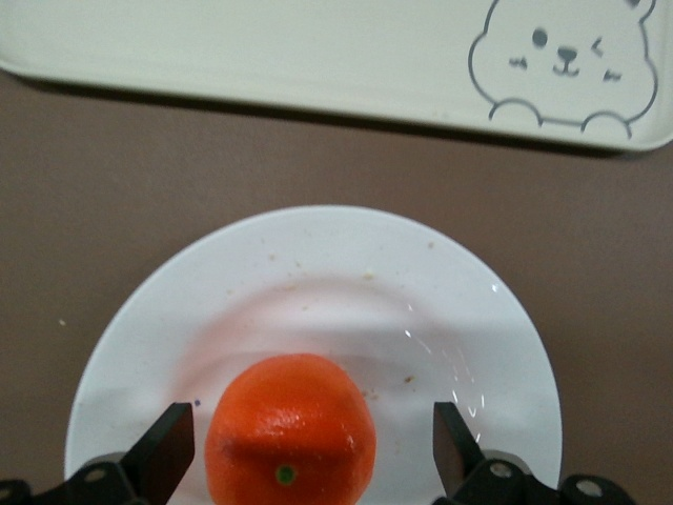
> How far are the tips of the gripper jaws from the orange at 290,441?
1.5 cm.
